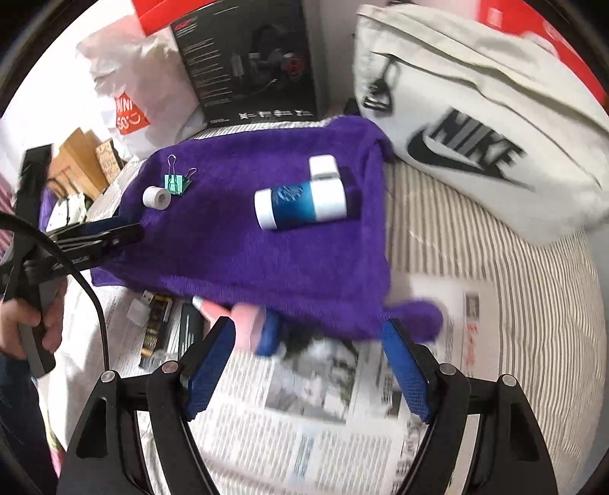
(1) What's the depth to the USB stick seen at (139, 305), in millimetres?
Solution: 178
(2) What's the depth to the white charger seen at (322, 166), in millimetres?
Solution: 215
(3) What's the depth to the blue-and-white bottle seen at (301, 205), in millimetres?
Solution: 189
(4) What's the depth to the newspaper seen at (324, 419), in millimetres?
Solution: 136
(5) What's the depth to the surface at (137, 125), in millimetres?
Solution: 268
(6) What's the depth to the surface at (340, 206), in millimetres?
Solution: 190
